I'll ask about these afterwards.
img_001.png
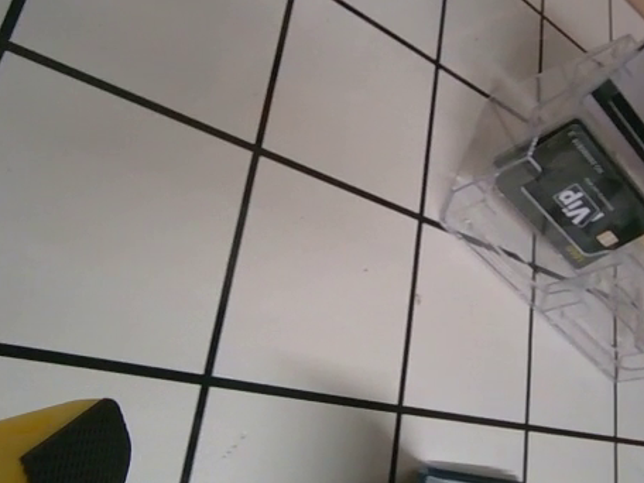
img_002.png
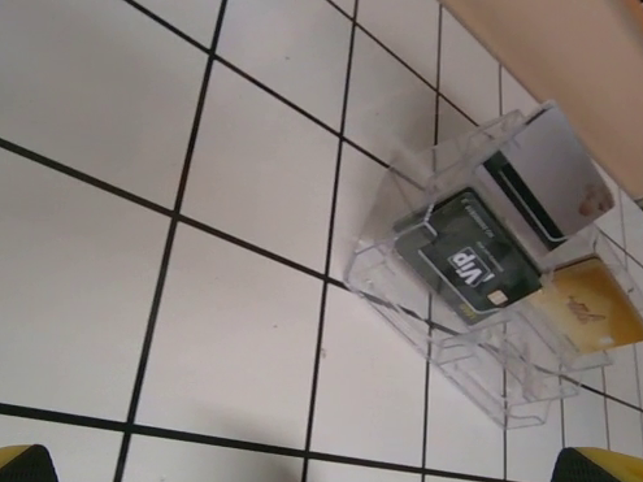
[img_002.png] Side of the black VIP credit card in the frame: right.
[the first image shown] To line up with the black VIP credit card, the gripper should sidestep right.
